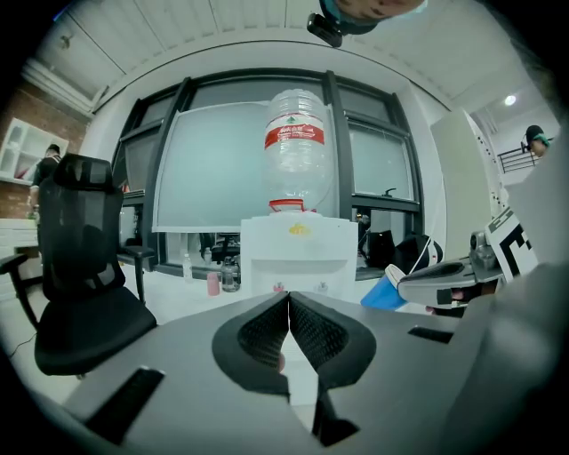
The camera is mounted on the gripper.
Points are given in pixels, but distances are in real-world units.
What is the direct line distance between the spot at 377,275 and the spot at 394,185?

roughly 854 mm

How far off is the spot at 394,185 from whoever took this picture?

roughly 1045 mm

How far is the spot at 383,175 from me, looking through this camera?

roughly 1039 mm

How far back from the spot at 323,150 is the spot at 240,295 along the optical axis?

roughly 412 mm

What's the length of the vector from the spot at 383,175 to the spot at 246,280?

roughly 1385 mm

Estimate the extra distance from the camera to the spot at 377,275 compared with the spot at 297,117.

roughly 661 mm

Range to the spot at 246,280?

roughly 311 mm

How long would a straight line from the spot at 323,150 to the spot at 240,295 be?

roughly 882 mm

